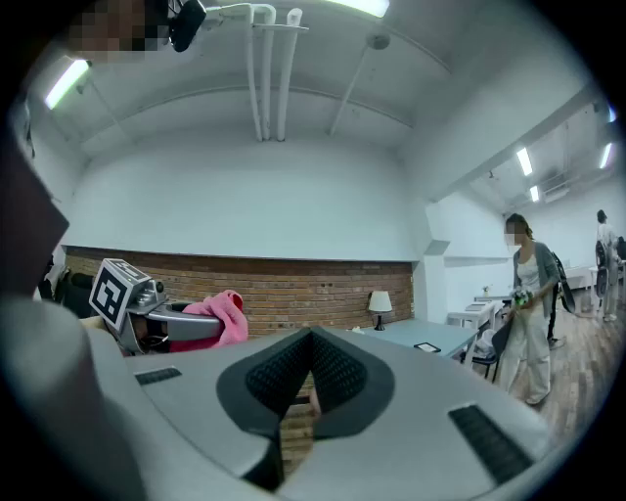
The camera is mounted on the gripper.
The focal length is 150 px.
### depth of point (191,317)
A) 14 cm
B) 30 cm
A) 14 cm

### At what distance from the camera does point (347,278) appear?
A) 138 cm
B) 280 cm
A) 138 cm

### What's the distance to point (300,230) from the camera position?
A) 46 cm
B) 28 cm
C) 124 cm
D) 75 cm
C) 124 cm

### Need the farther of point (292,119) and point (297,376) from the camera.
A) point (292,119)
B) point (297,376)
A) point (292,119)

### How far is point (200,264) from where the picture was taken?
A) 50 cm
B) 112 cm
C) 75 cm
D) 166 cm
B) 112 cm

### Say the depth of point (434,180).
A) 127 cm
B) 194 cm
C) 84 cm
D) 295 cm
A) 127 cm

### Please determine how far apart point (347,278) and point (292,119) are.
A) 55 cm
B) 190 cm
C) 352 cm
D) 103 cm
B) 190 cm

